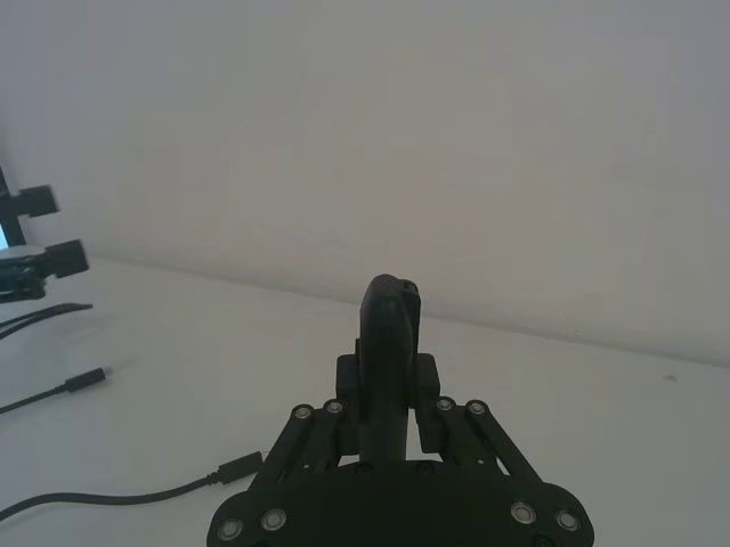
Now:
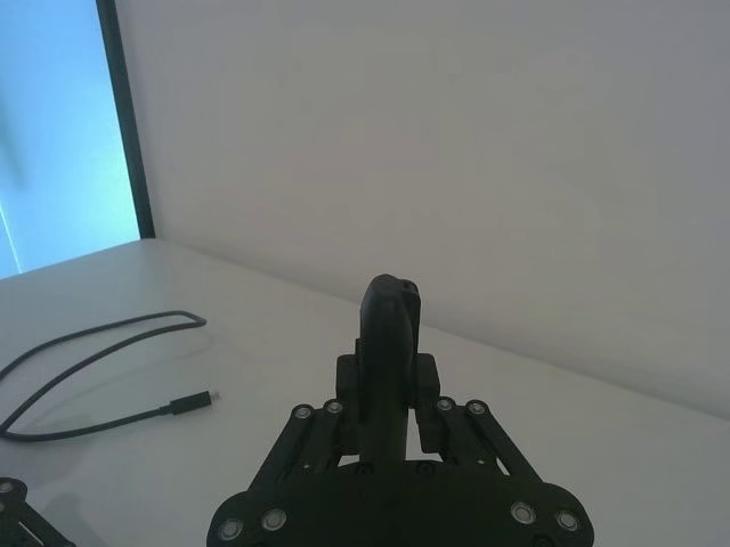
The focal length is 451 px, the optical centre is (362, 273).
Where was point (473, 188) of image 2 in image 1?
[321, 180]
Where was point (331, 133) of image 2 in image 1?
[197, 137]
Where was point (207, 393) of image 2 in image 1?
[100, 370]
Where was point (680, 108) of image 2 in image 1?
[454, 116]
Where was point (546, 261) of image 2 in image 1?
[382, 235]
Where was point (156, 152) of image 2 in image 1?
[18, 157]
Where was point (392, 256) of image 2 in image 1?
[263, 243]
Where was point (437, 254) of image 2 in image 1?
[299, 237]
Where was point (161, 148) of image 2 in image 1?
[23, 154]
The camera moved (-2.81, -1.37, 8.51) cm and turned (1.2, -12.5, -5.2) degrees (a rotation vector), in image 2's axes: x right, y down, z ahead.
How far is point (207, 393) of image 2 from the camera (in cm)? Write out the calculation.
In image 1: (100, 370)
Lens distortion: small
Without the rotation = (100, 370) rotated by (-1.2, 12.5, 5.2) degrees = (211, 352)
Shift in y = 352 - 393 = -41 px
Pixels from centre = 352 - 273 = 79 px
Depth = (focal length * move down - pixels from centre * move ahead) / shift = (451 * (-1.37) - 79 * 8.51) / (-41) = (-617.87 - 672.29) / (-41) = -1290.16 / (-41) = 31.5 cm
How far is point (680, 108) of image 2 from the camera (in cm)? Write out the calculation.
In image 1: (454, 116)
Lens distortion: small
Without the rotation = (454, 116) rotated by (-1.2, 12.5, 5.2) degrees = (577, 129)
Shift in x = 577 - 680 = -103 px
Pixels from centre = 577 - 362 = 215 px
Depth = (focal length * move right - pixels from centre * move ahead) / shift = (451 * (-2.81) - 215 * 8.51) / (-103) = (-1267.31 - 1829.65) / (-103) = -3096.96 / (-103) = 30.1 cm
